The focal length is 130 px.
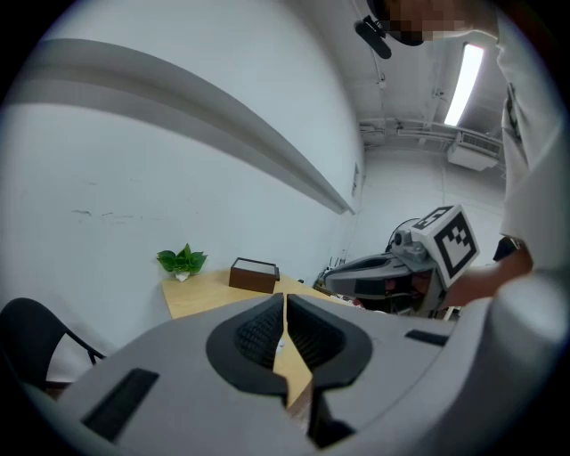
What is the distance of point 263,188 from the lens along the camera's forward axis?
821 mm

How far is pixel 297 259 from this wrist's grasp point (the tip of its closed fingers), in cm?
129.1

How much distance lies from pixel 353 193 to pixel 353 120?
4.172 feet

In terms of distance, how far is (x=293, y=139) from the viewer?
71.2 cm

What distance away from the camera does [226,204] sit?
0.649 m

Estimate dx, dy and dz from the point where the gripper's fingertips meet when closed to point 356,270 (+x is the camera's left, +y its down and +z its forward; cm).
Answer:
(-8.7, 0.5, 5.6)

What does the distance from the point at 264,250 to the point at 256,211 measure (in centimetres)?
29.8

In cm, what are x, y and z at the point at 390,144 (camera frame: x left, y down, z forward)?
(-245.0, -195.1, 239.8)

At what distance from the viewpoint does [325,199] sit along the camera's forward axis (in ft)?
5.377

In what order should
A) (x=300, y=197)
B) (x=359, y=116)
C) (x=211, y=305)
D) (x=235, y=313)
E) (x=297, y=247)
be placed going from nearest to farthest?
(x=235, y=313) → (x=211, y=305) → (x=300, y=197) → (x=297, y=247) → (x=359, y=116)

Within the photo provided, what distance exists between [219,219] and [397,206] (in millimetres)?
3175

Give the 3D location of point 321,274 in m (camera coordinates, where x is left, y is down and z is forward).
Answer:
(-0.583, 0.773, 2.091)

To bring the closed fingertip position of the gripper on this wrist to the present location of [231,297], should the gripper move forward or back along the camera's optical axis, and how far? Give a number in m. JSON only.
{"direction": "forward", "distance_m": 0.381}

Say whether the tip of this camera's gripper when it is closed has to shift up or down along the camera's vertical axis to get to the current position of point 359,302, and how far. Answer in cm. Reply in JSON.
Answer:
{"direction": "down", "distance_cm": 4.7}

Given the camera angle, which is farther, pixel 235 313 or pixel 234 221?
pixel 234 221

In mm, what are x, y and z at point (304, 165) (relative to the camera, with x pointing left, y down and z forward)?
(-137, -476, 967)

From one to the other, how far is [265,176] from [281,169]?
0.566 feet

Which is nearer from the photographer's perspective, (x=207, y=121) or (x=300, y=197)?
(x=207, y=121)

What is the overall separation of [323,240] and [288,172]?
1.198 metres

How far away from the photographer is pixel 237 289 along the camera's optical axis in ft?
1.815

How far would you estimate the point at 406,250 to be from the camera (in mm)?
139

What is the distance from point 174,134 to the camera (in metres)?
0.376

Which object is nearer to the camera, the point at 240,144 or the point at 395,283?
the point at 395,283

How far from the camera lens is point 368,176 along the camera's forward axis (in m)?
2.738

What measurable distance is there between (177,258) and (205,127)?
0.581 metres

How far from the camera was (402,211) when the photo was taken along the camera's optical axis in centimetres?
226.1

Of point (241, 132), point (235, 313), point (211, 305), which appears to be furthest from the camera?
point (241, 132)
